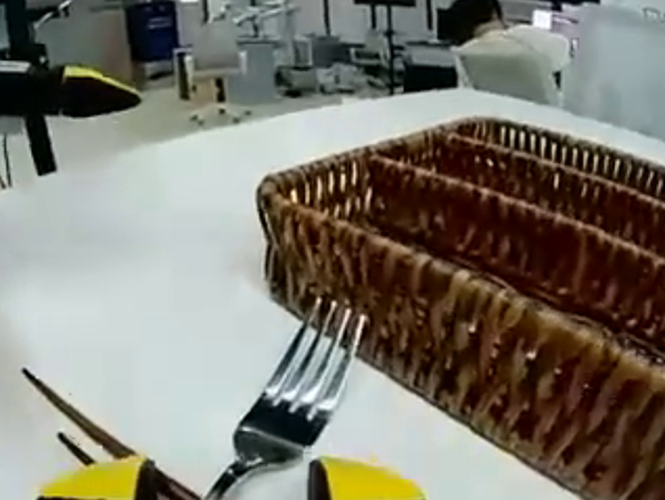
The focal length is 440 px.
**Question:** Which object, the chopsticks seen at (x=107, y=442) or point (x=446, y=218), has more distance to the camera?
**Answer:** point (x=446, y=218)

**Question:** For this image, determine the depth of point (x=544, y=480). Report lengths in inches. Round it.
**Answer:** approx. 5in

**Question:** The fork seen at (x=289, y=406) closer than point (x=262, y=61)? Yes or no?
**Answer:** yes

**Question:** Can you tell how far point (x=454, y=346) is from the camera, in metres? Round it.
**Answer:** approx. 0.14m

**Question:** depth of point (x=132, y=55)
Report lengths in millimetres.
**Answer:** approx. 4787mm

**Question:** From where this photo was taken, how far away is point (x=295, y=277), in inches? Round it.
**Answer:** approx. 7in

